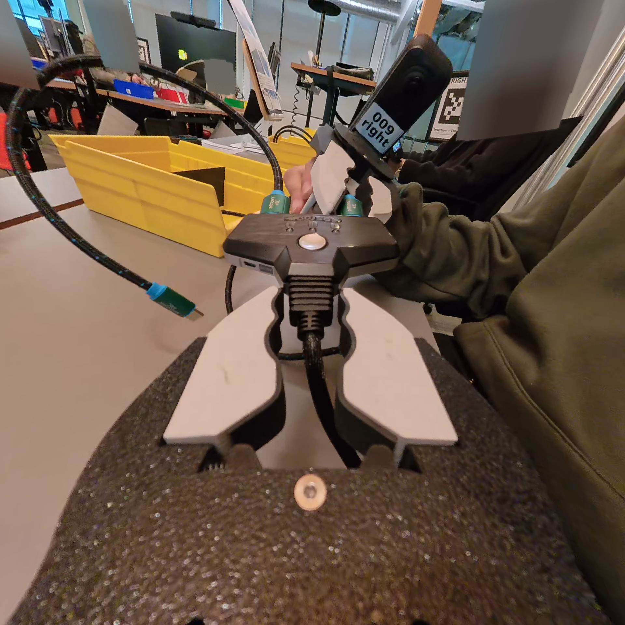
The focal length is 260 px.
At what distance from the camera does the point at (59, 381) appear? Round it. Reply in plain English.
I'd say 20 cm.
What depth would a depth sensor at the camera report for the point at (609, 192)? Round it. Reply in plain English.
26 cm.
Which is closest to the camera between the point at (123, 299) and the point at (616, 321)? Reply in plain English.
Looks like the point at (616, 321).
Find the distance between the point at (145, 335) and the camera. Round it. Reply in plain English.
It's 25 cm away.
